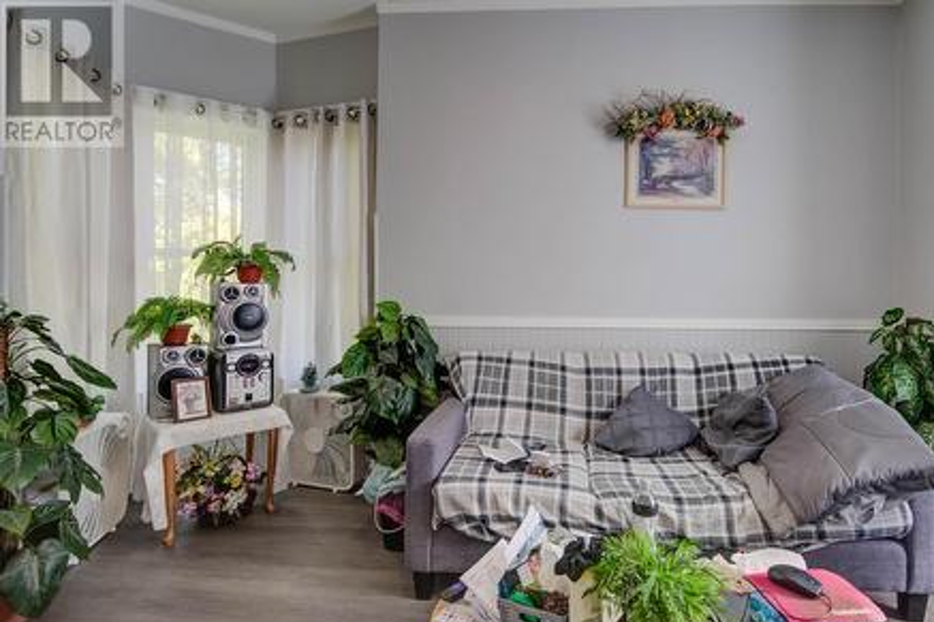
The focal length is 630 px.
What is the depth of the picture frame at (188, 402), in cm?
283.4
